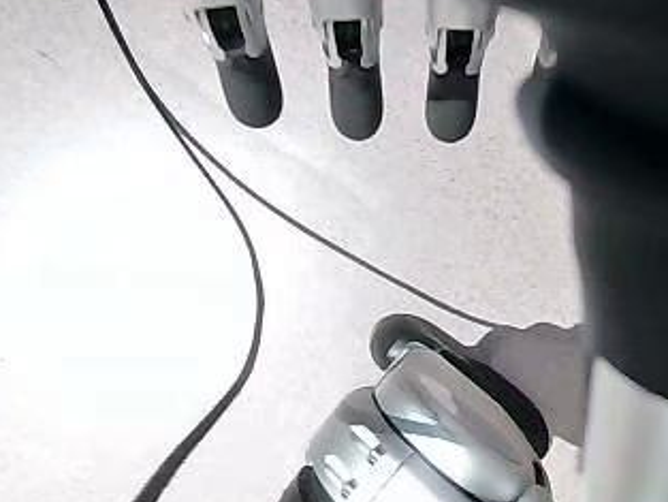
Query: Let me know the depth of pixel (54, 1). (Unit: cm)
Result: Roughly 69.3 cm
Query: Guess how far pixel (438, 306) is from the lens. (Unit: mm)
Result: Roughly 604 mm
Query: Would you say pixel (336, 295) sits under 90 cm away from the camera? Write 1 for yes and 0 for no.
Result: 1
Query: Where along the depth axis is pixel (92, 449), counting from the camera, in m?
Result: Roughly 0.644 m
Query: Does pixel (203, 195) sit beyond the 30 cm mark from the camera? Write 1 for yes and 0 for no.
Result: 1
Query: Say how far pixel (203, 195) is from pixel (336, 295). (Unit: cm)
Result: Roughly 15.9 cm
